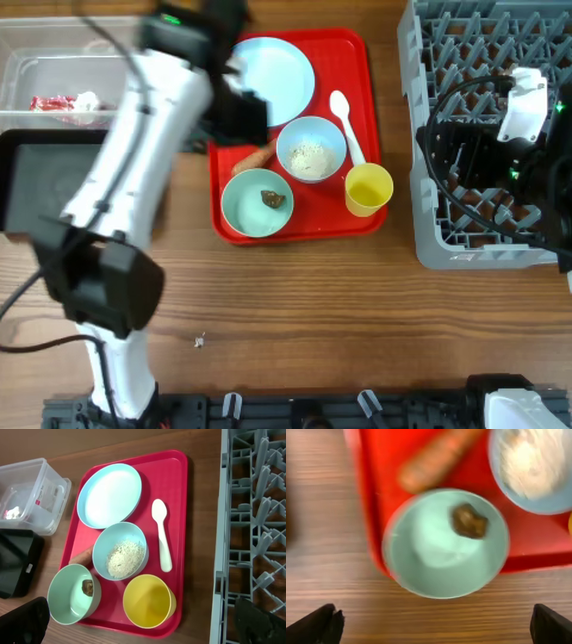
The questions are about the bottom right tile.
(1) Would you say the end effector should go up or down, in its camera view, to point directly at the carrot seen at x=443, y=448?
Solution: Up.
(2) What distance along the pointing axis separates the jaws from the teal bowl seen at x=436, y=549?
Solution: Approximately 16.7cm.
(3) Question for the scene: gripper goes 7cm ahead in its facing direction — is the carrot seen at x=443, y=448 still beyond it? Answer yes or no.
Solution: Yes.
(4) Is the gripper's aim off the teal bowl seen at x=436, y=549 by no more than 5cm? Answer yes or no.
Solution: No.
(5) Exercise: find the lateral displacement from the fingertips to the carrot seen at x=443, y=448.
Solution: Right by 0.7cm.
